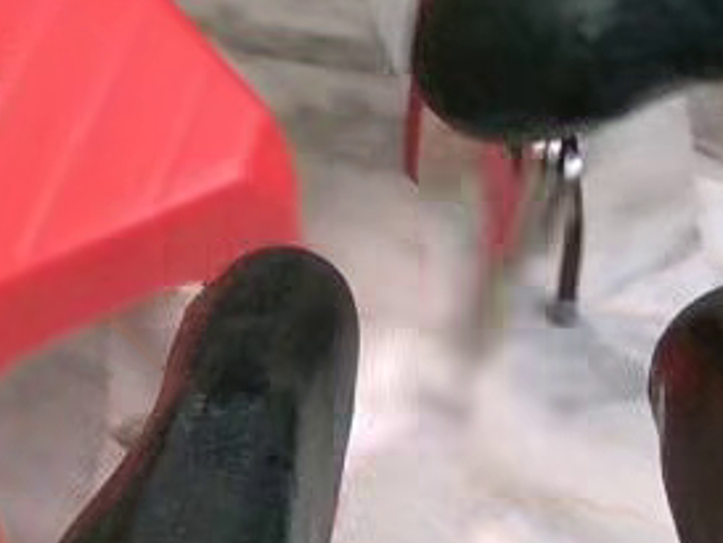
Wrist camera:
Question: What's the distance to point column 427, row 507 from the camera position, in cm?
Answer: The camera is 94 centimetres from point column 427, row 507.

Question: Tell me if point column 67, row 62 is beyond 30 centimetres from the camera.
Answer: Yes

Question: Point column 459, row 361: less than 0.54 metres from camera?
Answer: No

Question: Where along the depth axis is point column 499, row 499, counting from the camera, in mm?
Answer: 952 millimetres or so.

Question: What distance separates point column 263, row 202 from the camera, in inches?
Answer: That's 24 inches.

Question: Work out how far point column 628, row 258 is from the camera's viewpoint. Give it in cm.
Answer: 113 centimetres from the camera.

